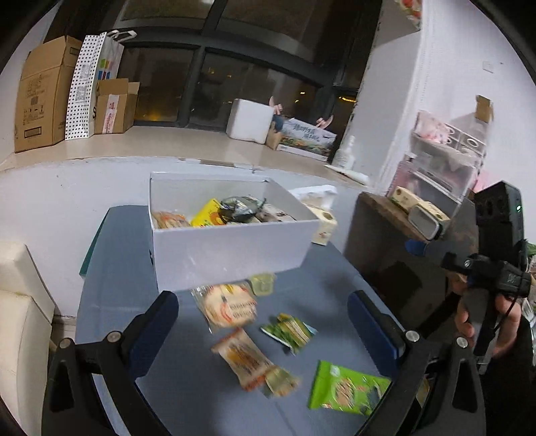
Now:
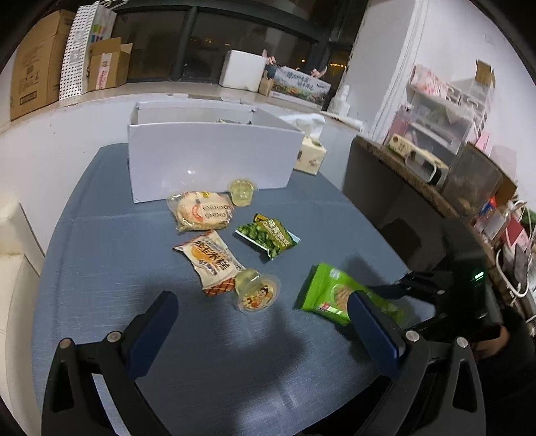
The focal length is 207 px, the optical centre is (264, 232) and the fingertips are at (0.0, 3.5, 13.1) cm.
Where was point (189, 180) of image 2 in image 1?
[212, 273]
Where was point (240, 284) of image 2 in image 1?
[270, 379]
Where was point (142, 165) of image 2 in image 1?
[168, 262]
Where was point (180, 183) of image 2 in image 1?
[203, 276]
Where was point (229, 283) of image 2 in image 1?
[262, 379]
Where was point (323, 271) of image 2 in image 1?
[325, 369]
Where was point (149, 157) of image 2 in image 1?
[174, 256]
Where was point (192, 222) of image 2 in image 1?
[222, 321]
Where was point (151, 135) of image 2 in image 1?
[177, 240]
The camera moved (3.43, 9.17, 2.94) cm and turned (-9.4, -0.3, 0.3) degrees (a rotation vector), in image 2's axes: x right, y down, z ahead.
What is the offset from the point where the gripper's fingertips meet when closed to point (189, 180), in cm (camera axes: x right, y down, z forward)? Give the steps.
In image 1: (212, 273)
Lens distortion: too large to triangulate
Estimated depth ≈ 28.8 cm
Right of the camera ≈ -11.2 cm
Down from the camera ≈ -7.7 cm
From the fingertips = (right, down, depth) − fingertips = (-11.2, -7.7, 28.8) − (0.0, 3.5, 13.1) = (-11.2, -11.2, 15.7) cm
If I closed now, would that point be between the fingertips? no
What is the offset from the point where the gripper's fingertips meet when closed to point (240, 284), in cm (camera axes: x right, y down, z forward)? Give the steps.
In image 1: (270, 379)
Lens distortion: too large to triangulate
Estimated depth ≈ 19.4 cm
Right of the camera = (x − centre x) × depth ÷ focal length = (240 − 264) × 19.4 ÷ 207 = -2.2 cm
Down from the camera = (y − centre y) × depth ÷ focal length = (284 − 232) × 19.4 ÷ 207 = 4.9 cm
From the fingertips = (right, down, depth) − fingertips = (-2.2, 4.9, 19.4) − (0.0, 3.5, 13.1) = (-2.2, 1.4, 6.3) cm
If I closed now, would that point be between the fingertips? no
